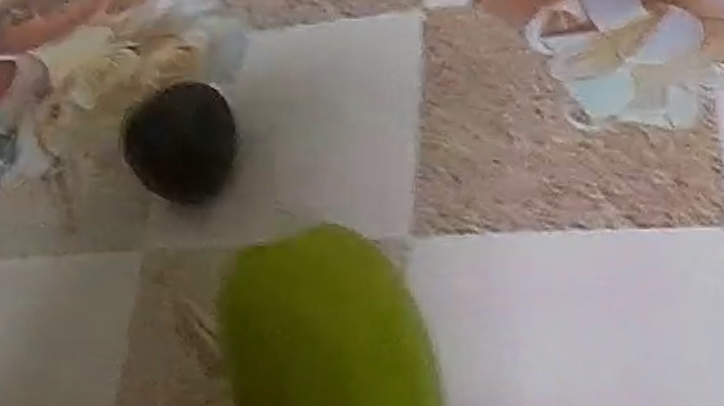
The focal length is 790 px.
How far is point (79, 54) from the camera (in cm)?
21.9
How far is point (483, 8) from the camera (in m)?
0.18
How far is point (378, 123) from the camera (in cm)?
17.7
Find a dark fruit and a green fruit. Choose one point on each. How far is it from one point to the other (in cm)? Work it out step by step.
Dark fruit: pixel (178, 134), depth ~ 16.9 cm
Green fruit: pixel (321, 333), depth ~ 12.7 cm
Difference across the image ~ 5.5 cm
Depth difference = 16.9 - 12.7 = 4.2 cm
Straight-line distance = sqrt(difference across the image**2 + depth difference**2) = sqrt(5.5**2 + 4.2**2) = 6.9 cm
